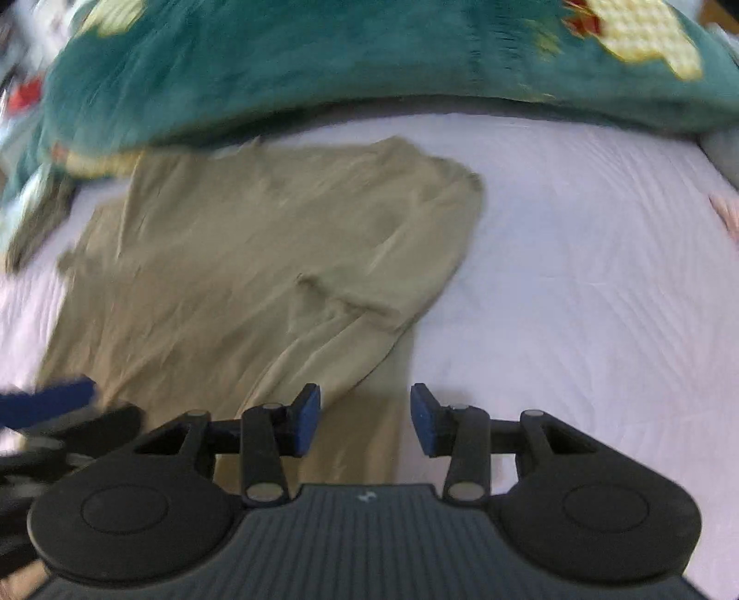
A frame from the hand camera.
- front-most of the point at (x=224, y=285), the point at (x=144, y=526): point at (x=144, y=526)
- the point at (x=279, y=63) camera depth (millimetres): 286
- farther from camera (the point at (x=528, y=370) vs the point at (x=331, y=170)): point at (x=331, y=170)
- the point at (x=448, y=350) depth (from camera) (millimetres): 224
